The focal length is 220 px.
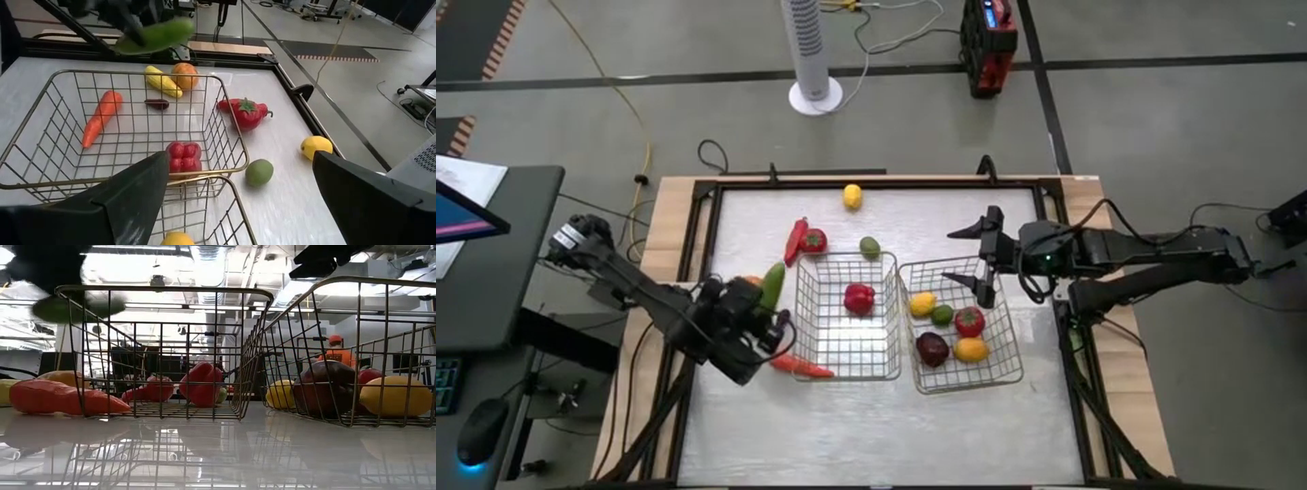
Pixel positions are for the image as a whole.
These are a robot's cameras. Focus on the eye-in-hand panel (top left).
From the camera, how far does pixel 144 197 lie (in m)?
0.080

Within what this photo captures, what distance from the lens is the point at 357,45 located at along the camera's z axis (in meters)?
3.772

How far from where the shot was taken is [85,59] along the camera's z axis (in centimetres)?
60.0

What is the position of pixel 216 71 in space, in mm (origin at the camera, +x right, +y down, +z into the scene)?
(-14, -159, 676)

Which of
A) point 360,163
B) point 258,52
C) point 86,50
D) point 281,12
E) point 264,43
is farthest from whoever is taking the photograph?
point 281,12

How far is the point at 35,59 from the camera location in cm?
56.6

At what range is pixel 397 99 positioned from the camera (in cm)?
261.2

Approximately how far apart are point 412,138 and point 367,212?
8.926ft

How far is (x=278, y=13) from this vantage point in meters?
4.365

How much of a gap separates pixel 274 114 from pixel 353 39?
4320 millimetres

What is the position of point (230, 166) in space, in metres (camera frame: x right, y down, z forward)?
(0.019, 0.082, 0.430)

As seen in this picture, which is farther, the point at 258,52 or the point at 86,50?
the point at 258,52

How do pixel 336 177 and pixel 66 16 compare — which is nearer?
pixel 336 177

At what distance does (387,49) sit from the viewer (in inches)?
152.86

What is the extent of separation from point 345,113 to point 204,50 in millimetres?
1998

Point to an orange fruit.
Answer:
(184, 70)

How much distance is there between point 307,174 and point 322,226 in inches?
4.10

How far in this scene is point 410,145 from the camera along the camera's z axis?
202.0 centimetres
